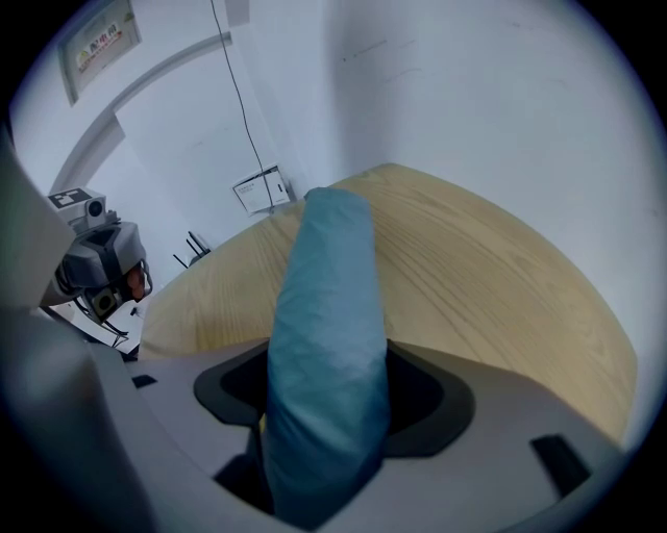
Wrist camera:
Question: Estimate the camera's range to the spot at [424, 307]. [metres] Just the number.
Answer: 0.115

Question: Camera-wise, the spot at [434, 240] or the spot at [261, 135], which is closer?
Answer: spot at [434, 240]

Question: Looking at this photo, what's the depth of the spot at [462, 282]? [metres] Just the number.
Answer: 0.119

